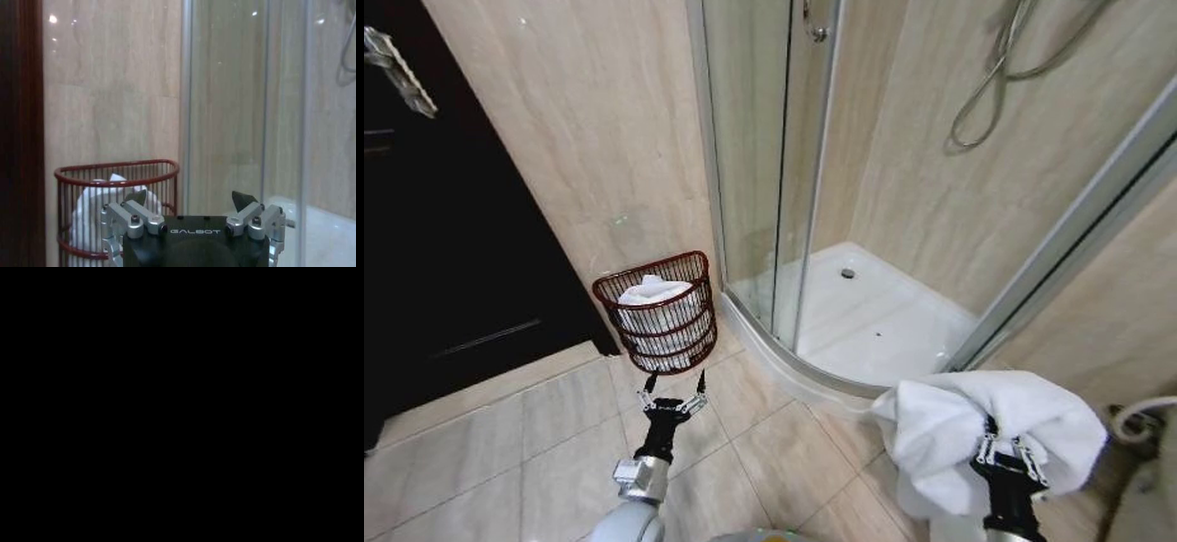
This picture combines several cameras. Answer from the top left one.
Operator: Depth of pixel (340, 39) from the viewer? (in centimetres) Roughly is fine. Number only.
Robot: 104
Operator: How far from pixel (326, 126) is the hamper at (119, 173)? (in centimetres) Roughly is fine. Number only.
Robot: 119
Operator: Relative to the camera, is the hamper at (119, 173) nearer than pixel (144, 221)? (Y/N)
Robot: N
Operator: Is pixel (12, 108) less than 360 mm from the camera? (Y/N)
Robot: N
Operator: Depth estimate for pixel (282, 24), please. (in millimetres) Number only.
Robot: 509
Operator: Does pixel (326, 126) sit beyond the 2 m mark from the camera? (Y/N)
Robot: N
